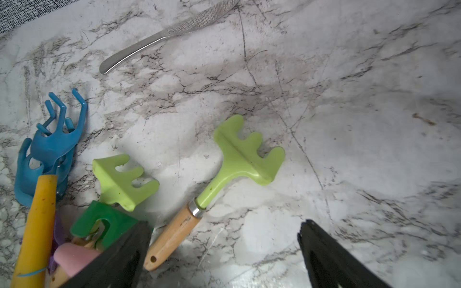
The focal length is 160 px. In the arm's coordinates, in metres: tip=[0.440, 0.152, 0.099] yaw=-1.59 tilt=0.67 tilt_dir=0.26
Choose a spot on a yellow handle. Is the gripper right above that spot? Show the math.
Yellow handle: at (37, 239)
Spot straight below the gripper: (242, 202)
Gap right in the image ≈ -0.239 m
Gap up in the image ≈ -0.045 m
Image right, in the arm's axes = (cos(yaw), sin(yaw)) = (cos(-1.59), sin(-1.59)) = (-0.019, -1.000)
Image up, in the arm's axes = (-sin(yaw), cos(yaw)) = (1.000, -0.019)
Move = gap right × image right + gap up × image up = -0.239 × (-0.019, -1.000) + (-0.045) × (1.000, -0.019) = (-0.040, 0.240) m
Goal = tip + move = (0.440, 0.152) + (-0.040, 0.240) = (0.400, 0.392) m
Distance to move = √((-0.040)² + 0.240²) = 0.243 m
Lined up (within 0.02 m)? 0.243 ≥ 0.02, so no
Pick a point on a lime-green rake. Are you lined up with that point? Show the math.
Lime-green rake: at (242, 162)
Spot straight below the gripper: (242, 202)
Gap right in the image ≈ 0.003 m
Gap up in the image ≈ 0.040 m
Image right, in the arm's axes = (cos(yaw), sin(yaw)) = (cos(-1.59), sin(-1.59)) = (-0.019, -1.000)
Image up, in the arm's axes = (-sin(yaw), cos(yaw)) = (1.000, -0.019)
Move = gap right × image right + gap up × image up = 0.003 × (-0.019, -1.000) + 0.040 × (1.000, -0.019) = (0.040, -0.004) m
Goal = tip + move = (0.440, 0.152) + (0.040, -0.004) = (0.480, 0.148) m
Distance to move = √(0.040² + (-0.004)²) = 0.040 m
Lined up (within 0.02 m)? 0.040 ≥ 0.02, so no
